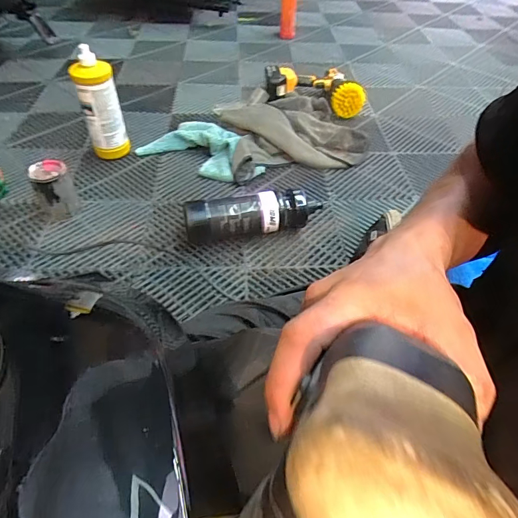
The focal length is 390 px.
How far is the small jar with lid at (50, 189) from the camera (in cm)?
78.5
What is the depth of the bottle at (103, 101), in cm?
87.7
